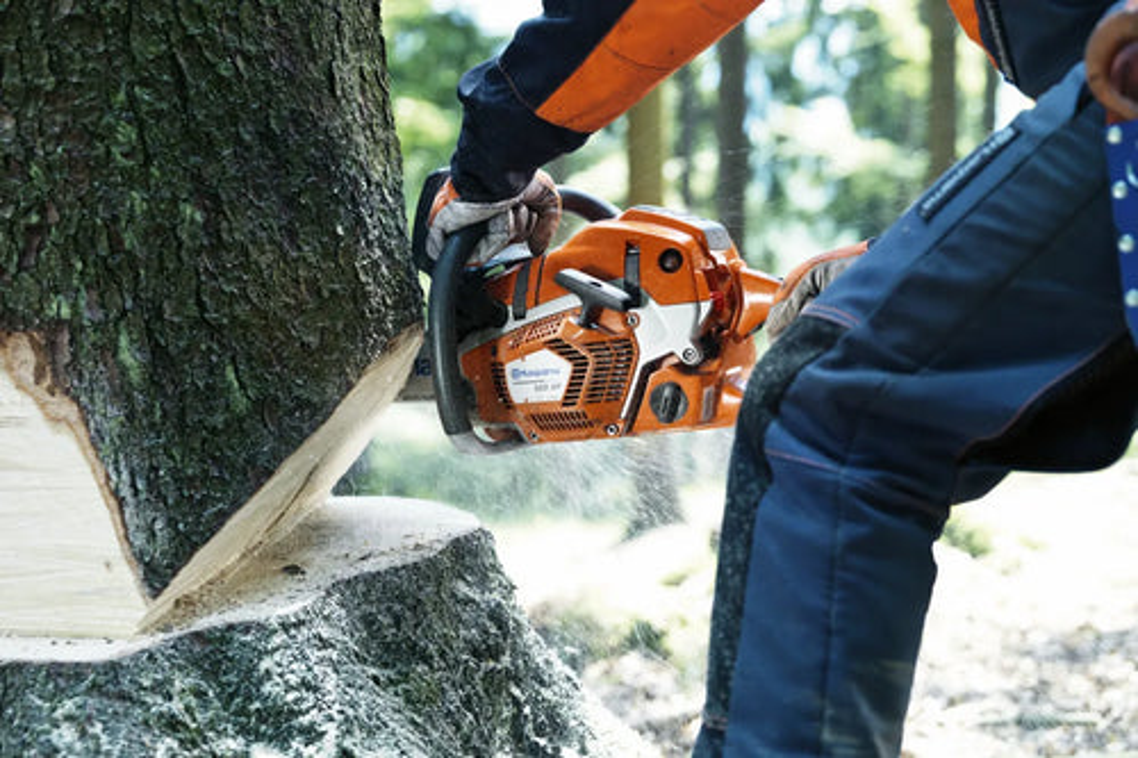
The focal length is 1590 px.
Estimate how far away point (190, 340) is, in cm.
133.9
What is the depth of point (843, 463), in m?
1.015
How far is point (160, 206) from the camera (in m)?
1.325
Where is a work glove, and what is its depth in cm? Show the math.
Pixel: (499, 219)
Edge pixels: (429, 228), (561, 210)
Size in the image = sqrt((561 - 429)^2 + (228 - 210)^2) = 133 px
Actual size: about 13.0 cm
Depth = focal length * actual size / size in the image = 1590 * 13.0 / 133 = 155.4 cm
